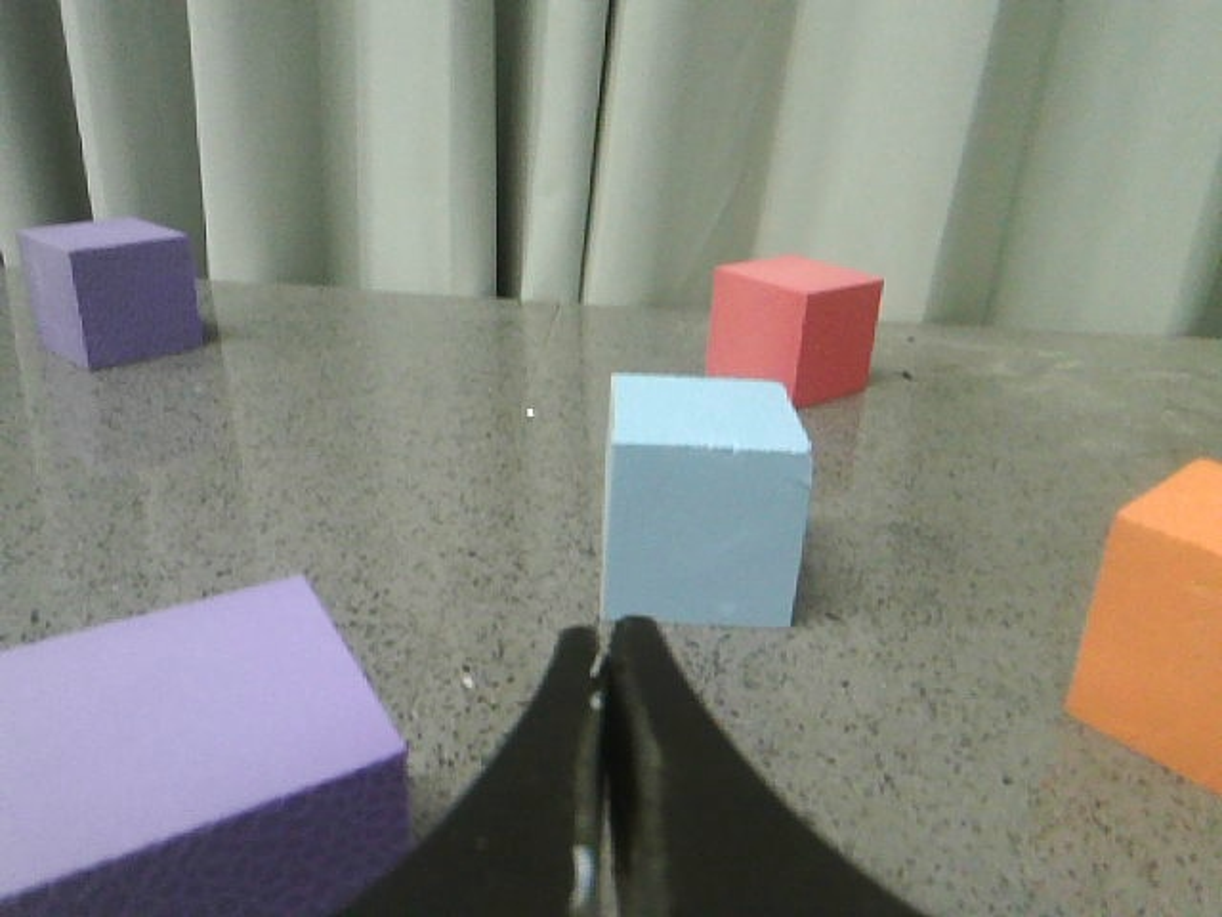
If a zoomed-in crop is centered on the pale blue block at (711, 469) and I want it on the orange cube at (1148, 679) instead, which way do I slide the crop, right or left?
right
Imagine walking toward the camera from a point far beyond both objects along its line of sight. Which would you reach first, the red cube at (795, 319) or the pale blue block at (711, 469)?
the red cube
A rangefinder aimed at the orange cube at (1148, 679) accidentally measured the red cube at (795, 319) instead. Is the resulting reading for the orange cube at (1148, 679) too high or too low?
too high
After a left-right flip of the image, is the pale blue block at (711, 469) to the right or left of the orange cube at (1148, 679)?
right
